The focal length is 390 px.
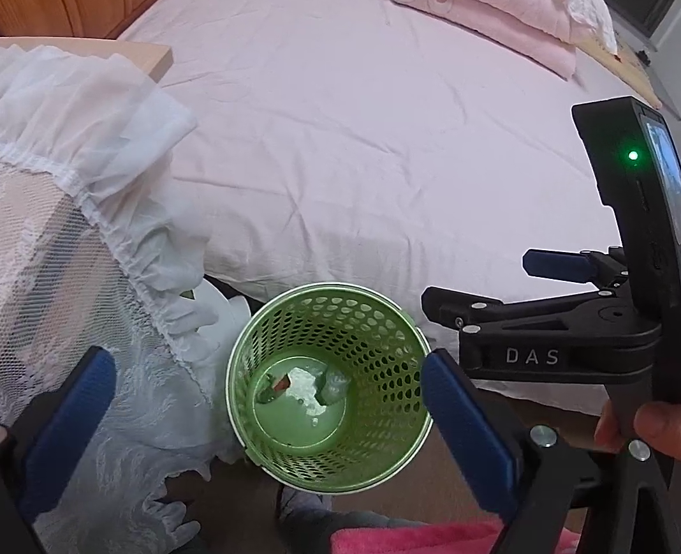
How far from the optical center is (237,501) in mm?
826

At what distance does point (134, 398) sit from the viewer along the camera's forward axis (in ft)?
1.013

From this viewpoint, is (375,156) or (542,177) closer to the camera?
(375,156)

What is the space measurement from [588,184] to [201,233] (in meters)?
0.885

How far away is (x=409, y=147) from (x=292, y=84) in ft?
0.811

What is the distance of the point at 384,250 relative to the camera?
578 mm

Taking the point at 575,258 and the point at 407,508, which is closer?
the point at 575,258

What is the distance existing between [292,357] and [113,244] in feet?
1.725

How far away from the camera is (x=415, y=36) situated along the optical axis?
2.808 ft

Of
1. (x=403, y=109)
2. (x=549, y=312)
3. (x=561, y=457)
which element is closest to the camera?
(x=561, y=457)

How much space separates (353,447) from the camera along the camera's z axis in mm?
596

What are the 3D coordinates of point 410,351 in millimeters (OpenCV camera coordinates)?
(97, 102, 526)

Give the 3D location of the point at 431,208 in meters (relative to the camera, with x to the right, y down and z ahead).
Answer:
(0.151, -0.109, 0.628)

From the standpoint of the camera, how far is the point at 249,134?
601 millimetres

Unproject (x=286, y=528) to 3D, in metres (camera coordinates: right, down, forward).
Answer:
(-0.096, 0.587, 0.774)

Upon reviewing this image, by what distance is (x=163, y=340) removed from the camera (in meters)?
0.325

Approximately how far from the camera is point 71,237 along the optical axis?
0.605 ft

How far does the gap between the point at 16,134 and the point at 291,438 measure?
0.636m

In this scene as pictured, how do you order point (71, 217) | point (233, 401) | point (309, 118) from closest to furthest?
1. point (71, 217)
2. point (233, 401)
3. point (309, 118)

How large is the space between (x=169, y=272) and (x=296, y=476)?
0.293 metres

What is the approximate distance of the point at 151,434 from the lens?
1.333 feet

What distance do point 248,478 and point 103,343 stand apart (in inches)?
30.04
